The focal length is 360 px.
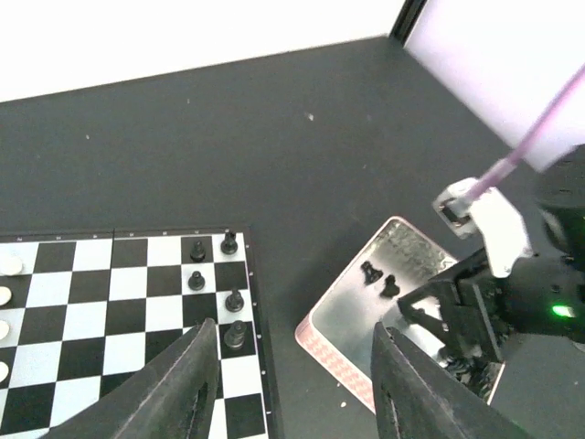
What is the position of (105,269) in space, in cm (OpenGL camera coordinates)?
(-17.6, -4.4, -33.3)

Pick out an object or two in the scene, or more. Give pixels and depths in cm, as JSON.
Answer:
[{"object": "pinkish-rimmed tin", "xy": [334, 352], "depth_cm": 30.9}]

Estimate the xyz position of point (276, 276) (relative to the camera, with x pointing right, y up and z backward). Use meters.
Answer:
(-0.019, -0.059, -0.386)

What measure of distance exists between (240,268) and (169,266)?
6.9 cm

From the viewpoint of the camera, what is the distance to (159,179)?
1.369 feet

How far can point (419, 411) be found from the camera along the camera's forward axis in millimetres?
61

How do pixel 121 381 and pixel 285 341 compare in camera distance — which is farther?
pixel 285 341

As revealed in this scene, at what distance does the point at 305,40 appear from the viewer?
65.9 cm

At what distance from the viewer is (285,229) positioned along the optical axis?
0.421 m

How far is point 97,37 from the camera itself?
0.459 meters

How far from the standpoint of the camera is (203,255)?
0.359m

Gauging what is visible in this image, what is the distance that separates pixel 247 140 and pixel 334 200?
0.467 feet

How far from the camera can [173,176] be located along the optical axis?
16.69 inches

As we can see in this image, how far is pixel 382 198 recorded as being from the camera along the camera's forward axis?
481 mm

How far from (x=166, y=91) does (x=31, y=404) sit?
39.5 cm

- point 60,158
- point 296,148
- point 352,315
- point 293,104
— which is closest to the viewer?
point 352,315

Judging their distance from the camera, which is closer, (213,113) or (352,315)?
(352,315)

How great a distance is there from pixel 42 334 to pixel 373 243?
13.39 inches
